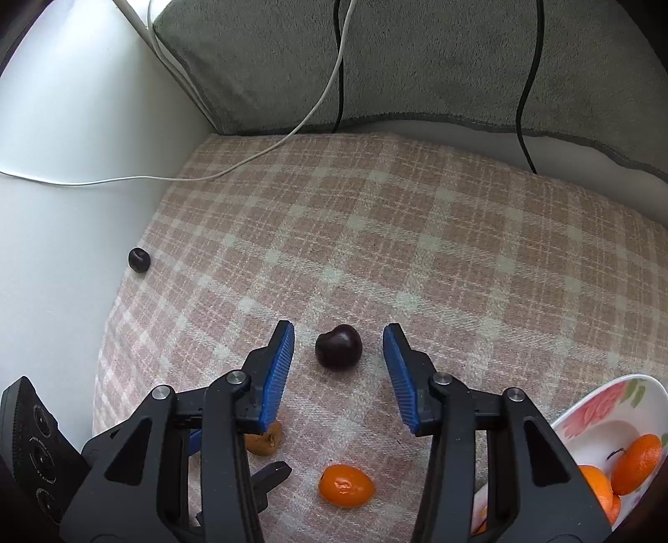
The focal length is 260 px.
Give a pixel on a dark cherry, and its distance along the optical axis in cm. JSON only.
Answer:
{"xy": [338, 347], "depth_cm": 12.1}

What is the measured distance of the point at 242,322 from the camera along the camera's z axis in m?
0.163

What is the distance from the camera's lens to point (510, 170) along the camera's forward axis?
5.79 inches

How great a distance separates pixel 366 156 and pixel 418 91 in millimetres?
67

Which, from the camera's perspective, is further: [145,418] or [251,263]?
[251,263]

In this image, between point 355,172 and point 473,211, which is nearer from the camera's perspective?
point 473,211

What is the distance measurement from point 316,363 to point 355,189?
11.7 centimetres

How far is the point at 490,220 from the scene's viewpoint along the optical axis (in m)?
0.138

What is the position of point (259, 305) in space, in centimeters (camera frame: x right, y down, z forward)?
(-5.0, 2.7, 16.4)

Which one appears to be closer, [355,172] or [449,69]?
[449,69]

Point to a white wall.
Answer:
(63, 209)

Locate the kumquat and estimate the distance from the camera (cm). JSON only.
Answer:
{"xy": [345, 485], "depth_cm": 8.8}

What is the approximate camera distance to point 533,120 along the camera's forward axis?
117 millimetres

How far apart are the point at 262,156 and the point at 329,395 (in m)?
0.215

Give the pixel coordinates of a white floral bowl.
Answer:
[601, 414]

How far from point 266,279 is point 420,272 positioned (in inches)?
3.90

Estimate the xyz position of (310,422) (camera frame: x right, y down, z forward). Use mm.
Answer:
(-14, 89, 124)

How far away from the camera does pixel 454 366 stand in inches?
4.50

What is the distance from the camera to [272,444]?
11.3cm

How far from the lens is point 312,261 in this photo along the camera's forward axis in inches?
6.44

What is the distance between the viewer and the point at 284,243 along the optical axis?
176 mm
